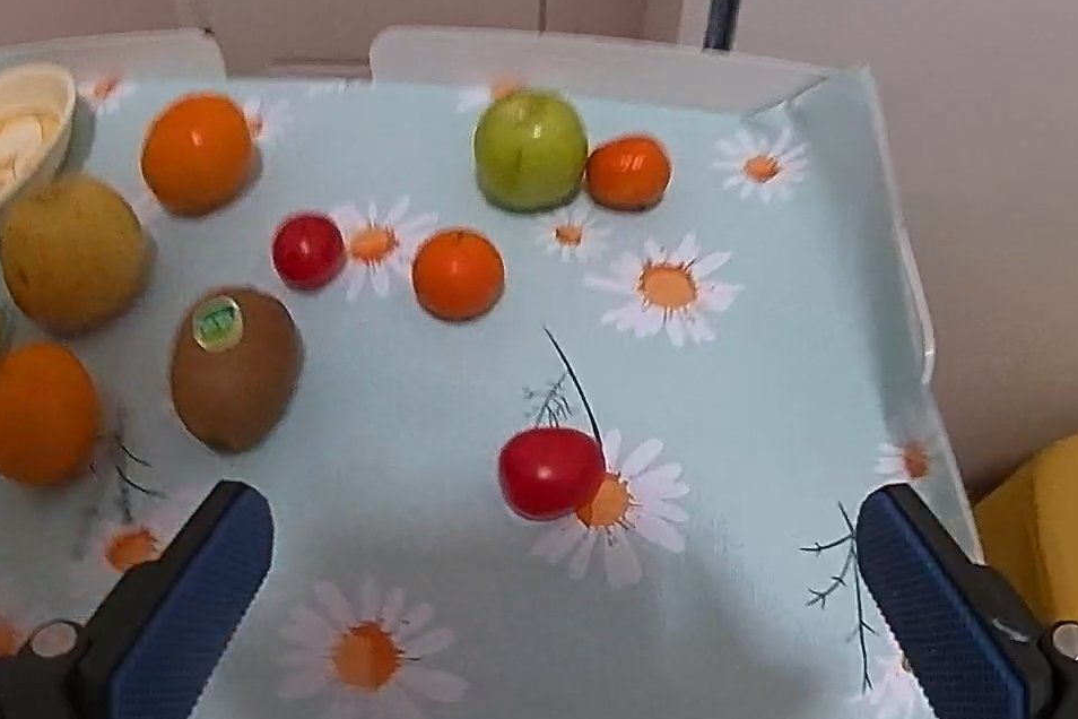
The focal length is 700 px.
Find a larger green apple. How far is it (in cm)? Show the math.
Position in the image: (530, 144)
Edges: (531, 91), (531, 210)
Size in the image = 210 - 91 = 119 px
Actual size ~ 5.4 cm
Depth = focal length * actual size / size in the image = 700 * 5.4 / 119 = 31.8 cm
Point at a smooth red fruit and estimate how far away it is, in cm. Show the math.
Position in the image: (548, 470)
Edges: (501, 484), (604, 458)
Size in the image = sqrt((604 - 501)**2 + (484 - 458)**2) = 106 px
Actual size ~ 3.4 cm
Depth = focal length * actual size / size in the image = 700 * 3.4 / 106 = 22.5 cm
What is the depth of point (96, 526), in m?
0.21
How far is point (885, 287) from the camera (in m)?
0.27
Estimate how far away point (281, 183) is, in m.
0.33
